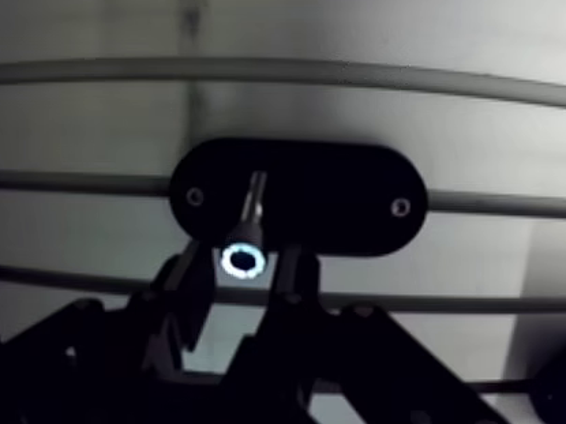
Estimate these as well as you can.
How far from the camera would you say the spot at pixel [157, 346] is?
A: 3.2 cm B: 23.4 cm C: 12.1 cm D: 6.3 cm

C

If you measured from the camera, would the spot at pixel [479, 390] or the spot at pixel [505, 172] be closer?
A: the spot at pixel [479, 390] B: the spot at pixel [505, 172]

B

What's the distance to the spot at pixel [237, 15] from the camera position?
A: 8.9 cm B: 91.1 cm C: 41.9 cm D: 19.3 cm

D

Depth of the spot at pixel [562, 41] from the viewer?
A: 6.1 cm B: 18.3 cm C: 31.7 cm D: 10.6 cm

B

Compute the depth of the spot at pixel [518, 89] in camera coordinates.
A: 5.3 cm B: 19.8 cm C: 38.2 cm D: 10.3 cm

B

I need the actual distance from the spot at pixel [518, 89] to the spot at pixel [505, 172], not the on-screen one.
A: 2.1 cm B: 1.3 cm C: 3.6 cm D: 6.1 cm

C

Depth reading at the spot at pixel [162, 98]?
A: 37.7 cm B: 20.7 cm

B

